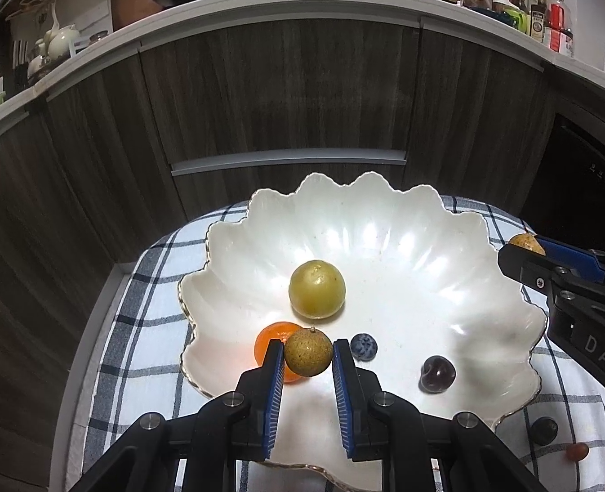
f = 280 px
Find the distance between the surface at (370, 184) and the camera.
A. 6.5 inches
B. 3.7 inches
C. 11.3 inches
D. 2.1 inches
-> C
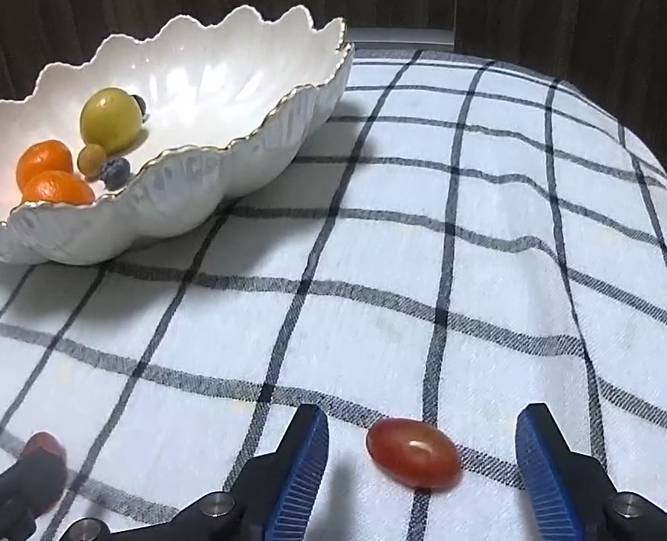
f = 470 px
Find the distance between the surface at (114, 381) and the camera.
A. 13.4 inches
B. 7.0 inches
-> B
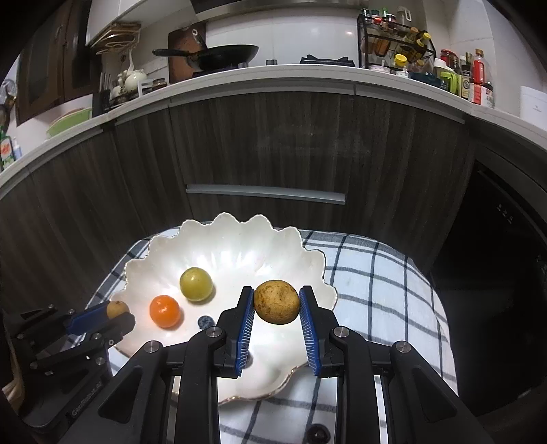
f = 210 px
Find the distance between the surface at (377, 173) and the camera.
A. 21.7 inches
B. 10.3 inches
C. 14.9 inches
-> A
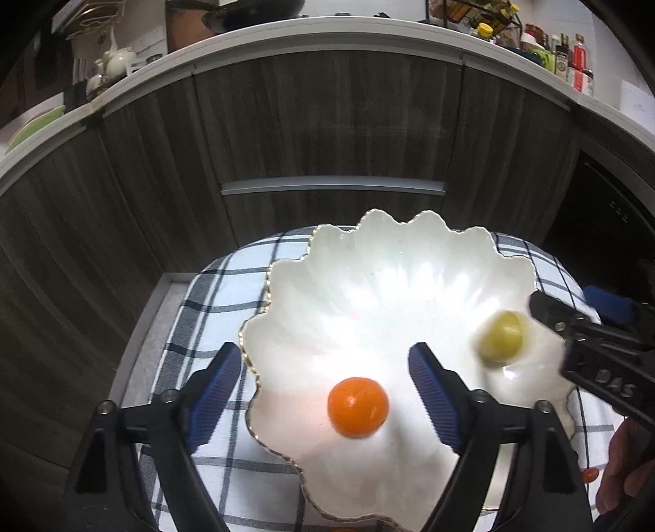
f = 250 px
Find the distance between the surface at (178, 261) and the camera.
A. 48.8 inches
B. 32.4 inches
-> B
